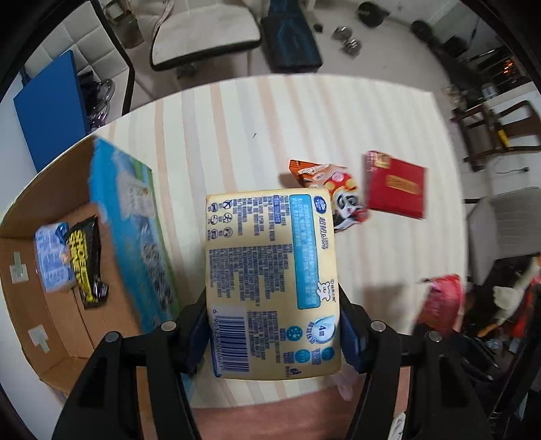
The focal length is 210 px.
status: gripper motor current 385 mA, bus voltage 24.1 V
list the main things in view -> gripper, cream package, small packets, red pack, striped table, open cardboard box, chairs
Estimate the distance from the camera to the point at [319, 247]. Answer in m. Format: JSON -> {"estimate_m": 0.092}
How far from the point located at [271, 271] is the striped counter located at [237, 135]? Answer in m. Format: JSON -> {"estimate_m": 0.181}
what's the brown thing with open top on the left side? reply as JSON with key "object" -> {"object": "cardboard box"}
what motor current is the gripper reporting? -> 385 mA
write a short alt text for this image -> A black gripper holds a cream package with blue print above a striped table, with an open box at the left.
